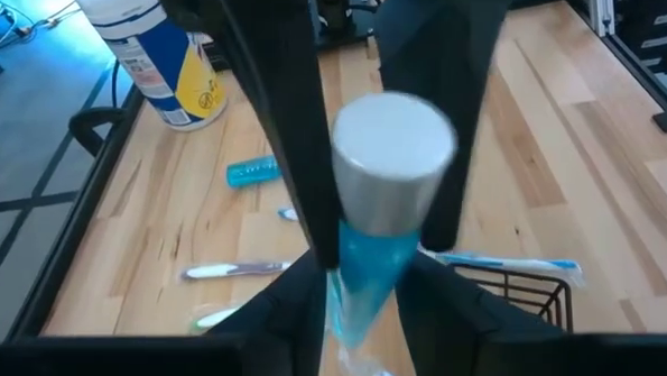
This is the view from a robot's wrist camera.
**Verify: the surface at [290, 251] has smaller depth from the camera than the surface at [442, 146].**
No.

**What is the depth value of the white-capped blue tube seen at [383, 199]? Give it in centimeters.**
6.4 cm.

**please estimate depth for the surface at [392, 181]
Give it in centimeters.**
6.1 cm.

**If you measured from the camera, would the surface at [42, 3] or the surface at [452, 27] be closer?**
The surface at [452, 27].

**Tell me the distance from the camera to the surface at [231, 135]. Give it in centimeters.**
53.6 cm.

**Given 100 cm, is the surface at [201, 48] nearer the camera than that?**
Yes.

